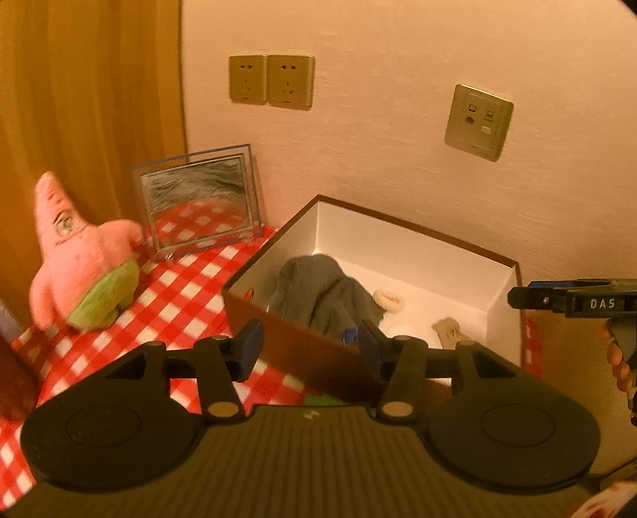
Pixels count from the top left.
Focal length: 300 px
dark grey cloth position in the image - (322, 295)
pink starfish plush (x, y) - (84, 262)
cream scrunchie position in the image - (389, 300)
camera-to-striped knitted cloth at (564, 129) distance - Not in view
the red checked tablecloth at (191, 302)–point (528, 155) distance - 54.5 centimeters
